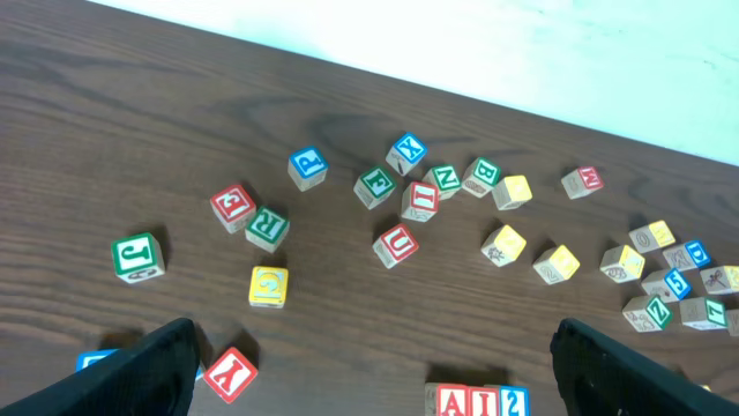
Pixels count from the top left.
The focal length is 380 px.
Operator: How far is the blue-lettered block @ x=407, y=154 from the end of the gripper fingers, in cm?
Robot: 33.0 cm.
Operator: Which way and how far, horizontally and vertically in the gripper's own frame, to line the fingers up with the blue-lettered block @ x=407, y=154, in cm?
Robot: 3.8 cm right, 5.5 cm down.
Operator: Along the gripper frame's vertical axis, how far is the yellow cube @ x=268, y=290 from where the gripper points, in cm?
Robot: 13.1 cm down.
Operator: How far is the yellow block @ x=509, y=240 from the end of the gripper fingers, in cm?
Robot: 34.0 cm.
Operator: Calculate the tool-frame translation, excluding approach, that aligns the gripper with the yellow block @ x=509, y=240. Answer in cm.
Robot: 14.7 cm right, 13.5 cm down.
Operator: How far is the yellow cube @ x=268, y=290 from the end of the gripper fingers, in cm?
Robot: 24.4 cm.
